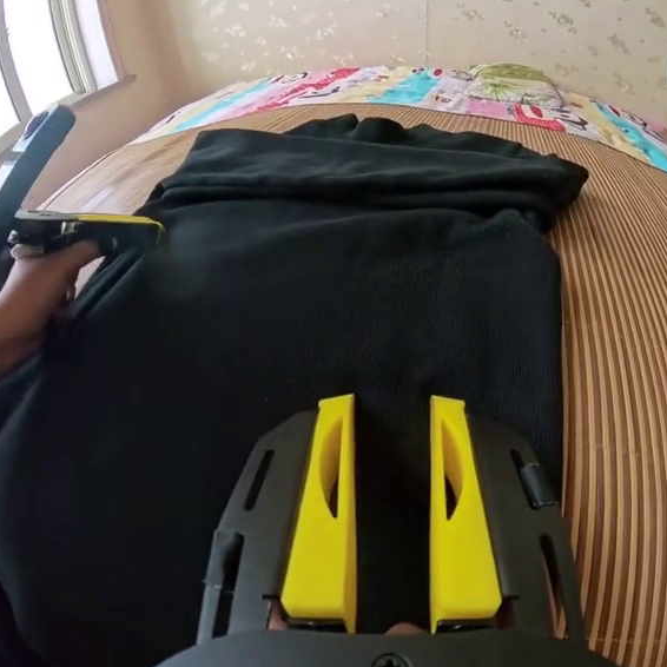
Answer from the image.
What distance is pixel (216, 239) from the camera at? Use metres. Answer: approx. 0.314 metres
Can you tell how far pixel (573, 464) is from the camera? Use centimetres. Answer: approx. 14.2 centimetres
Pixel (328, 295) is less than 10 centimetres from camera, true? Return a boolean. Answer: false
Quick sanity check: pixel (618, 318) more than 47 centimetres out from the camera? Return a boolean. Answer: false
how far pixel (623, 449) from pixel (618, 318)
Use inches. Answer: approx. 4.9 inches
